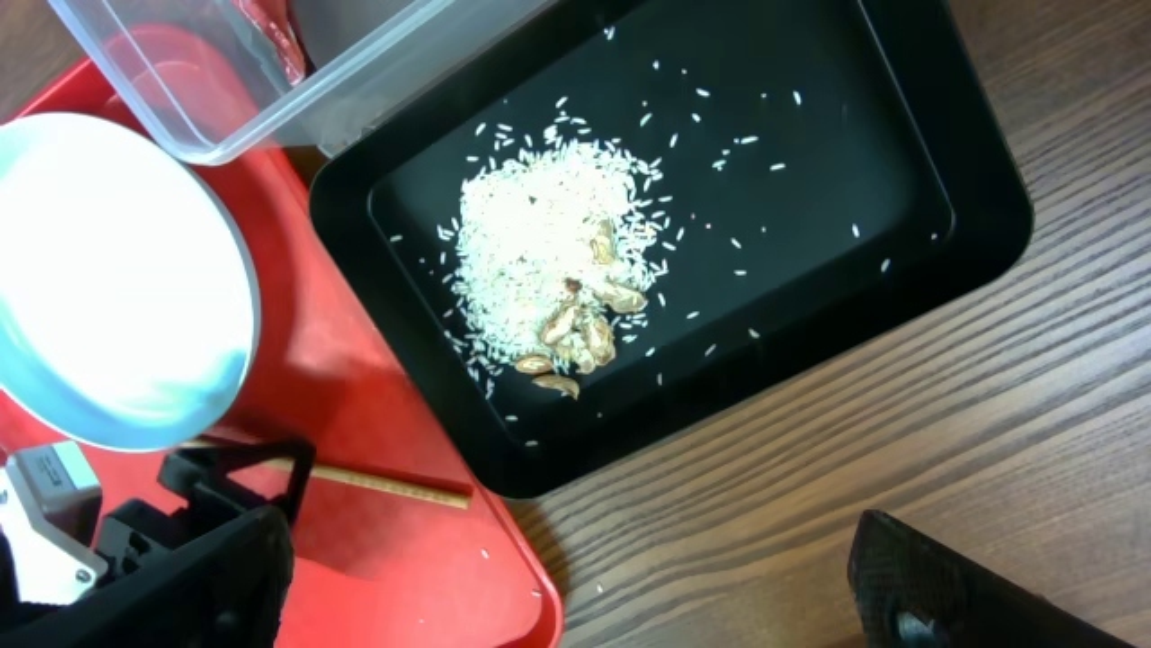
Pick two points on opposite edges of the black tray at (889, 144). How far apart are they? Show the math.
Actual size ≈ 27.4 cm
Edges: (382, 328), (963, 51)
Size in the image = √((963 - 382)² + (328 - 51)²) = 644 px
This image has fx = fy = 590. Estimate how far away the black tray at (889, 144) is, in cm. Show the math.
Depth = focal length × actual size / size in the image = 590 × 27.4 / 644 = 25.1 cm
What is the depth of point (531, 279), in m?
0.295
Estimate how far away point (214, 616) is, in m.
0.076
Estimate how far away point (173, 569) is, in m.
0.070
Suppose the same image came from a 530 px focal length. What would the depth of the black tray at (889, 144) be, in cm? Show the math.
Depth = focal length × actual size / size in the image = 530 × 27.4 / 644 = 22.5 cm
